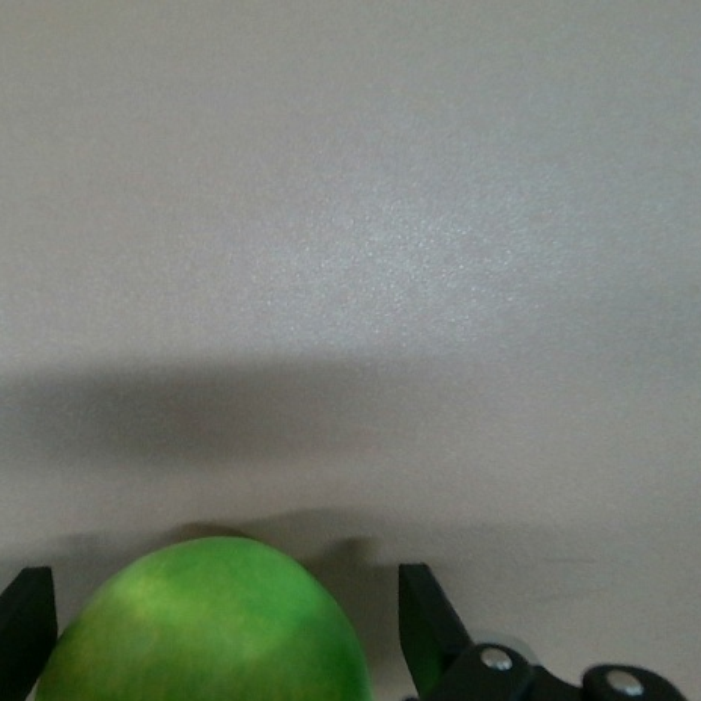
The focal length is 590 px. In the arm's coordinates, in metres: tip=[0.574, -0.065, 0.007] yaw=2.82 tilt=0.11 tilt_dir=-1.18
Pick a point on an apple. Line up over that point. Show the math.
Apple: at (210, 635)
Spot straight below the gripper: (228, 577)
Gap right in the image ~ 0.001 m
Gap up in the image ~ 0.003 m
Image right, in the arm's axes = (cos(yaw), sin(yaw)) = (cos(2.82), sin(2.82)) = (-0.949, 0.316)
Image up, in the arm's axes = (-sin(yaw), cos(yaw)) = (-0.316, -0.949)
Move = gap right * image right + gap up * image up = 0.001 * (-0.949, 0.316) + 0.003 * (-0.316, -0.949) = (-0.002, -0.003) m
Goal = tip + move = (0.574, -0.065) + (-0.002, -0.003) = (0.572, -0.068) m
Distance to move = sqrt((-0.002)**2 + (-0.003)**2) = 0.004 m
Lined up before the move (within 0.02 m)? 0.004 < 0.02, so yes
